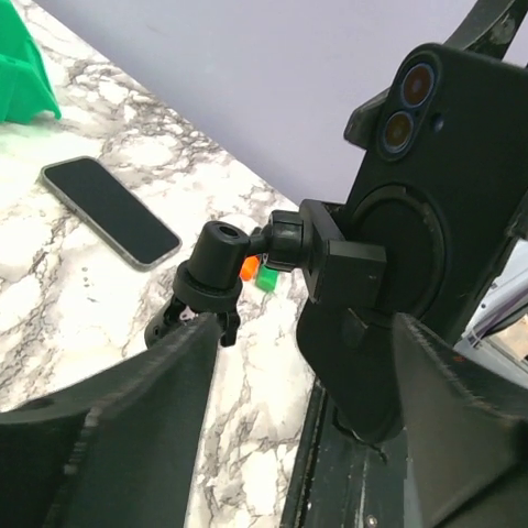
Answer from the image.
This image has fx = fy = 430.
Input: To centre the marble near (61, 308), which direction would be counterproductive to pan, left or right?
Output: right
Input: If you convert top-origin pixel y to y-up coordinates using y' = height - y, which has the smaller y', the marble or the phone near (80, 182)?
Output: the marble
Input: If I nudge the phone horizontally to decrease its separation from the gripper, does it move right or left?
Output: right
